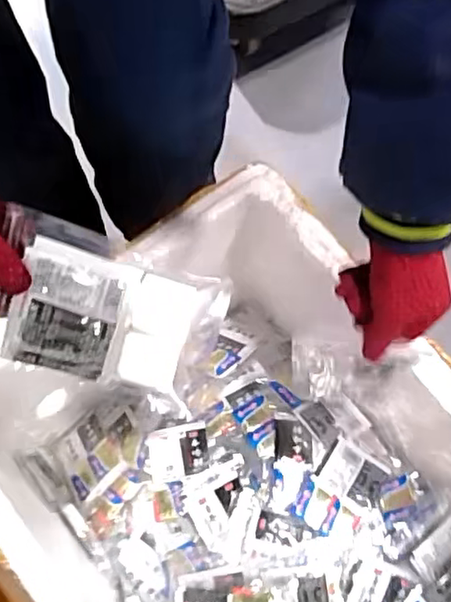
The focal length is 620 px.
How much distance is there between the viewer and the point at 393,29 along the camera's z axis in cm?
35.1

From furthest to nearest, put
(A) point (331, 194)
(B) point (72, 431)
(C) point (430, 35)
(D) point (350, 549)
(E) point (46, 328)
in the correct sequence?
(A) point (331, 194), (B) point (72, 431), (D) point (350, 549), (E) point (46, 328), (C) point (430, 35)

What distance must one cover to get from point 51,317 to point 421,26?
26.4cm

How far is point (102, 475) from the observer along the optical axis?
28.84 inches

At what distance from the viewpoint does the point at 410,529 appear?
0.678 meters

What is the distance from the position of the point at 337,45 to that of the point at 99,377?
0.753 metres

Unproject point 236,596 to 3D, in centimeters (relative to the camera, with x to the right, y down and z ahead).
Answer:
(1.3, 33.1, 64.4)

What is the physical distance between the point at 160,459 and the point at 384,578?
301 mm

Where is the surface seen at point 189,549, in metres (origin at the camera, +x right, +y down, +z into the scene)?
(-0.043, 0.295, 0.691)

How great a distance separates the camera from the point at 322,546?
66.3 cm

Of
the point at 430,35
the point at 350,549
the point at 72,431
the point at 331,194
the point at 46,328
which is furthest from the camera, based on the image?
the point at 331,194

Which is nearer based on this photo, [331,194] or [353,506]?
[353,506]

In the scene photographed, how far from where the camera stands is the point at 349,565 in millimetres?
651

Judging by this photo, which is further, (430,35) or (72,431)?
(72,431)

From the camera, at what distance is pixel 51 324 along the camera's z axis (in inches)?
16.24

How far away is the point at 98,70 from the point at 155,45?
0.052 metres

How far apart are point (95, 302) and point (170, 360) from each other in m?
0.066

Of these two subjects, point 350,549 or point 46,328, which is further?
point 350,549

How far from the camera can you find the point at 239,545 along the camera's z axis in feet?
2.229

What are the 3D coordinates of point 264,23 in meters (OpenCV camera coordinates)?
(0.057, -0.390, 1.023)

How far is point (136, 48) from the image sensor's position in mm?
547

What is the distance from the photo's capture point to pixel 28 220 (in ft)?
1.356

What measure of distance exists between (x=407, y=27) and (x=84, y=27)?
0.294 m
